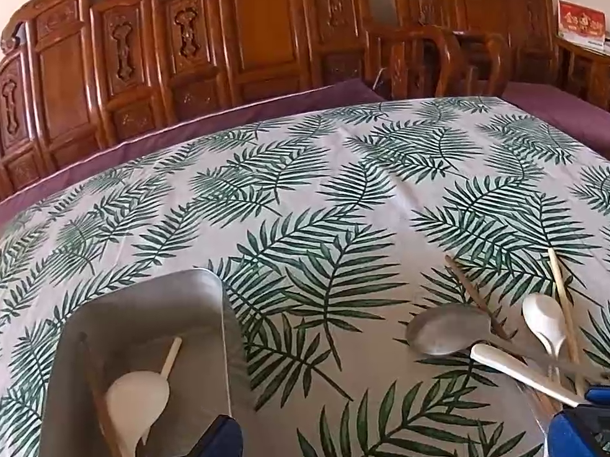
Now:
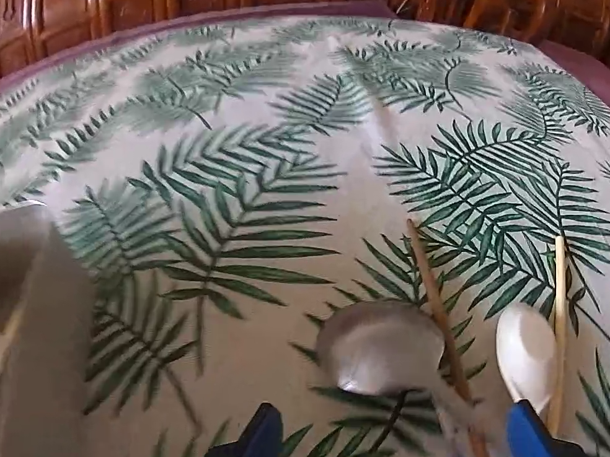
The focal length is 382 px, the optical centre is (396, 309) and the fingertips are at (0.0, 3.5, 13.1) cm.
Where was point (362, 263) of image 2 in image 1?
[424, 287]
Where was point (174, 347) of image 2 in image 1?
[316, 355]
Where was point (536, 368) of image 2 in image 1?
[553, 323]
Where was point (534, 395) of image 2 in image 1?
[556, 338]
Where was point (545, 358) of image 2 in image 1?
[558, 319]
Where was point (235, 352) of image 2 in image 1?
[360, 351]
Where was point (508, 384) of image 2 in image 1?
[538, 336]
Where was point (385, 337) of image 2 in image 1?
[454, 320]
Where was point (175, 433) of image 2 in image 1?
[333, 406]
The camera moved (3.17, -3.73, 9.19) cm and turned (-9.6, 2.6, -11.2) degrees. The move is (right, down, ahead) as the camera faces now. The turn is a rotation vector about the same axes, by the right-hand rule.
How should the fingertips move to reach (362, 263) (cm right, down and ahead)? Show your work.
Same point in image 1: (424, 287)
Lens distortion: small
Without the rotation = (424, 287) rotated by (9.6, -2.6, 11.2) degrees = (417, 226)
Parallax in x = 417 - 362 = 55 px
Pixels from centre = 417 - 396 = 21 px
Depth = (focal length × move right - pixels from centre × move ahead) / parallax = (382 × 3.17 - 21 × 9.19) / 55 = (1210.94 - 192.99) / 55 = 1017.95 / 55 = 18.5 cm
Right of the camera = (x - centre x) × depth / focal length = (362 - 396) × 18.5 / 382 = -1.6 cm
Down from the camera = (y - centre y) × depth / focal length = (263 - 309) × 18.5 / 382 = -2.2 cm
From the fingertips = (right, down, depth) - fingertips = (-1.6, -2.2, 18.5) - (0.0, 3.5, 13.1) = (-1.6, -5.7, 5.4) cm
Is that point where the fingertips would close? no
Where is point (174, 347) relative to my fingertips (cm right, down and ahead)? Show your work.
Same point in image 1: (316, 355)
Lens distortion: too large to triangulate
Depth ≈ 14.0 cm
Right of the camera ≈ -9.3 cm
Down from the camera ≈ 1.6 cm
From the fingertips = (right, down, depth) - fingertips = (-9.3, 1.6, 14.0) - (0.0, 3.5, 13.1) = (-9.3, -1.9, 0.9) cm
Is that point where the fingertips would close? no
